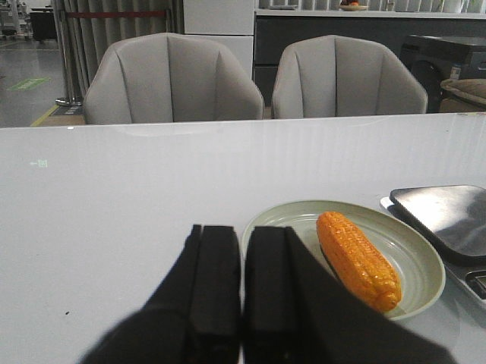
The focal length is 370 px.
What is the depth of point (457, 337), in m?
0.32
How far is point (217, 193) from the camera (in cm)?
54.4
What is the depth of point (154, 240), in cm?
43.6
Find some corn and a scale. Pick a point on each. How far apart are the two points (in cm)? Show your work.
Corn: pixel (365, 272), depth ≈ 32.6 cm
Scale: pixel (448, 214), depth ≈ 42.9 cm
Difference across the image ≈ 13.3 cm
Depth difference = 42.9 - 32.6 = 10.3 cm
Distance = √(difference across the image² + depth difference²) = √(13.3² + 10.3²) = 16.8 cm
